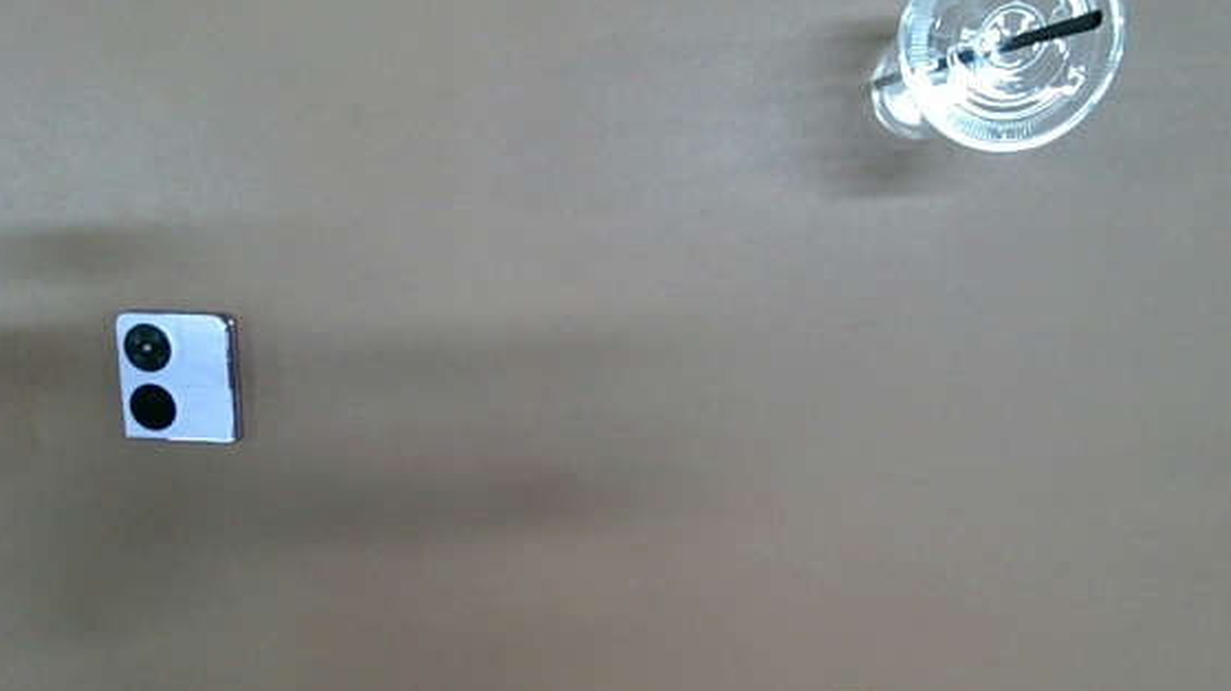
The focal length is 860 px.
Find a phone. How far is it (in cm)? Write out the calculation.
Pixel: (177, 357)
Endpoints: (178, 313), (178, 441)
Span in pixels = 441 − 313 = 128 px
Actual span ≈ 8.5 cm
Depth = focal length × actual span ÷ span in pixels = 860 × 8.5 ÷ 128 = 57.1 cm
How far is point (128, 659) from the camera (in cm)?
61.7
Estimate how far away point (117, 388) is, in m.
0.573
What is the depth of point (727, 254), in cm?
53.8
